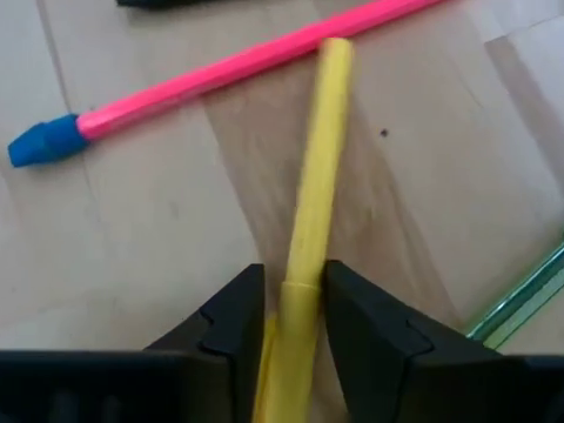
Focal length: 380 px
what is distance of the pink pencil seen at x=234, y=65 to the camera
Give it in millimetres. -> Roughly 110 mm.
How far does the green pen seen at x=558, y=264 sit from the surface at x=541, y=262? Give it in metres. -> Roughly 0.004 m.
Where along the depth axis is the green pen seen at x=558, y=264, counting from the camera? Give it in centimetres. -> Roughly 10.1 cm.
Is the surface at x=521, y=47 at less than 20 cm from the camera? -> Yes.
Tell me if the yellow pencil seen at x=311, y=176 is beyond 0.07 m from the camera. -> Yes.
